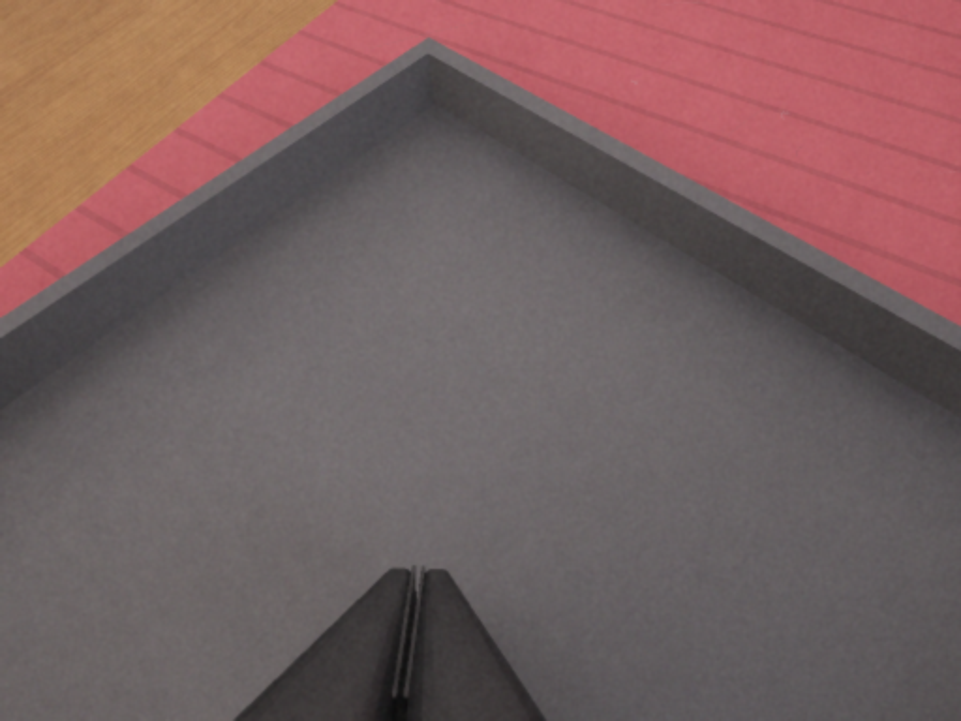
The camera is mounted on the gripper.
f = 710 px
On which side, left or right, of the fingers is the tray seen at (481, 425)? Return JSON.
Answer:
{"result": "right"}
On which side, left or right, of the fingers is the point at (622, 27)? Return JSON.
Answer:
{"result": "right"}
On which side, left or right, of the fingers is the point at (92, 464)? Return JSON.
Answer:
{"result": "left"}
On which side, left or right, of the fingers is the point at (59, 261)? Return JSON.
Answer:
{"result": "left"}
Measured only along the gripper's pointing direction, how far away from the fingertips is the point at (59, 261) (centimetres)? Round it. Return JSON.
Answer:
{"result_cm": 9}
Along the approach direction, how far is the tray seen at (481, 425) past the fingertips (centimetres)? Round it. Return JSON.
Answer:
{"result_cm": 4}
